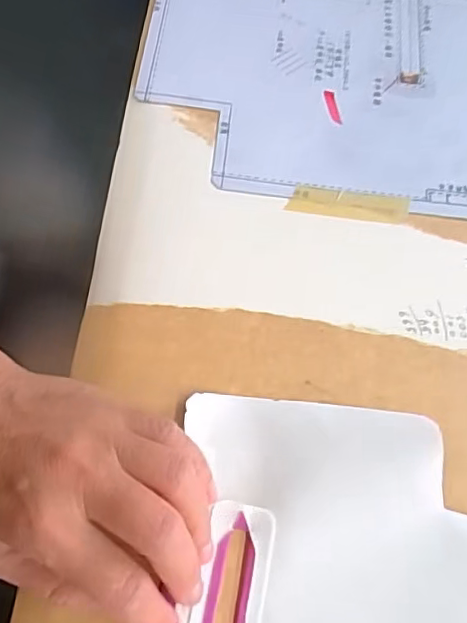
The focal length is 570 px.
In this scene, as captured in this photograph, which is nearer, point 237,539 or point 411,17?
point 237,539

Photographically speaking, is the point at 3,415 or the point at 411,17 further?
the point at 411,17

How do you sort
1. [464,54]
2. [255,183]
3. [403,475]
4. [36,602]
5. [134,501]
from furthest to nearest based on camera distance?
[464,54]
[255,183]
[403,475]
[36,602]
[134,501]

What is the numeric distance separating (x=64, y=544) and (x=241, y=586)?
87 millimetres

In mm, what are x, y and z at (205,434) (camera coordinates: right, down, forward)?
(-14, 58, 278)

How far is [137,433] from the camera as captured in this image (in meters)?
0.251

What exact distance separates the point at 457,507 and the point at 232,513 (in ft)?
0.346

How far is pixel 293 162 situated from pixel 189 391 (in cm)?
14.8

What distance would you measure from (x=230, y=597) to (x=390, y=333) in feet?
0.488

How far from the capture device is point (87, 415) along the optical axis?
0.250 m

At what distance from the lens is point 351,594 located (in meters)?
0.267

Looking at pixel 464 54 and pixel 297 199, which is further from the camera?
pixel 464 54

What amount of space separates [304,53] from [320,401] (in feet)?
0.728

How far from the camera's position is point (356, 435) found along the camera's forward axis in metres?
0.289

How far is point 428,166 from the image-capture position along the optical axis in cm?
33.8

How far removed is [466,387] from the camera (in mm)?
300

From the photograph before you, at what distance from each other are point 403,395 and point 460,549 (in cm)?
7.1

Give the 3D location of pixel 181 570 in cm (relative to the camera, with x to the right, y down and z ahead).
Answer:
(-2.1, 10.2, 23.4)

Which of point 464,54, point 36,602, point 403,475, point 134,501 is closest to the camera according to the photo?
point 134,501

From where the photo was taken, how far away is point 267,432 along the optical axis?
28.3cm

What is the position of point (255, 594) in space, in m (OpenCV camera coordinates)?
(0.009, 0.123, 0.261)

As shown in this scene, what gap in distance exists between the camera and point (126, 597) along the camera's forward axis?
222 millimetres

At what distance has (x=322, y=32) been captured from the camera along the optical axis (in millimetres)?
366
